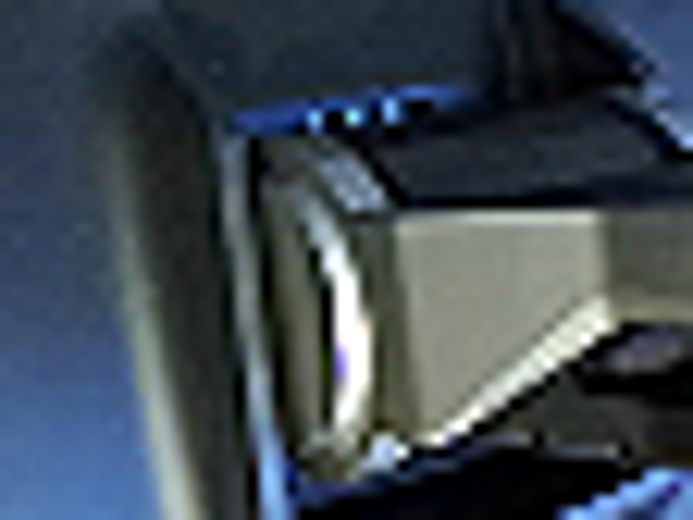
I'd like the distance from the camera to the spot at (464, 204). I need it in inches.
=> 14.6 in
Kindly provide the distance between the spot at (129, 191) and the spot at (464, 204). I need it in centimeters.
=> 13.2 cm
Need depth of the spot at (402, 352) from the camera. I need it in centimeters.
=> 37.8 cm
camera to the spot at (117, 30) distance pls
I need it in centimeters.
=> 43.4 cm
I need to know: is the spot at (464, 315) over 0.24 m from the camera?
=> yes
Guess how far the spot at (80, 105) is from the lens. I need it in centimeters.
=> 42.3 cm
